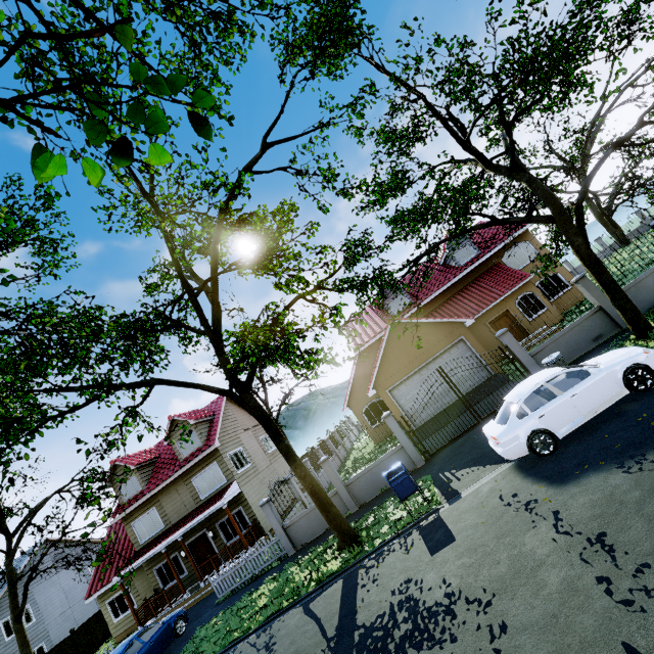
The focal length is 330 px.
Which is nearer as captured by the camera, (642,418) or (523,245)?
(642,418)

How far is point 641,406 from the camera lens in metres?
7.43

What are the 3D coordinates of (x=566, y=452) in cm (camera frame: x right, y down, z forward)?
(566, 296, 772)

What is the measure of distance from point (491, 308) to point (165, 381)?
64.2 ft

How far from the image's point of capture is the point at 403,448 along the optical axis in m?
13.7

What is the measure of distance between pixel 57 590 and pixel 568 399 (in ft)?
133

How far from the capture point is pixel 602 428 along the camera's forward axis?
301 inches

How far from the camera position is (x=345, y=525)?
36.2ft

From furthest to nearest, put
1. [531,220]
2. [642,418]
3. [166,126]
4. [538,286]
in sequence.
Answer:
1. [538,286]
2. [531,220]
3. [642,418]
4. [166,126]

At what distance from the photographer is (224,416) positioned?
75.5ft

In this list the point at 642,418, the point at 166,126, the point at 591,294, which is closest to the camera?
the point at 166,126

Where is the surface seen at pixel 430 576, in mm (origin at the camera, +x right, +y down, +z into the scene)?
(2173, 5235, 6852)

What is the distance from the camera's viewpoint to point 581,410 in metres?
8.03

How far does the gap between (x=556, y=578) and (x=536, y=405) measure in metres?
5.80

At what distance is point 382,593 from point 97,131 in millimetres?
9451

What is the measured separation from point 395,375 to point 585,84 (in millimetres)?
13625

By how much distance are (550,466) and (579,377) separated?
8.71 ft

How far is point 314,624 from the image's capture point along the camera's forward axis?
8.13 meters

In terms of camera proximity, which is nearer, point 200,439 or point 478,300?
point 200,439

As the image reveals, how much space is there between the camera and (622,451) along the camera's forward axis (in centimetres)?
647

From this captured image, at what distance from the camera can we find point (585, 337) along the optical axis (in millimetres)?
12914

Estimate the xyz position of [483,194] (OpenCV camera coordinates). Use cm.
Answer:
(505, -426, 1052)
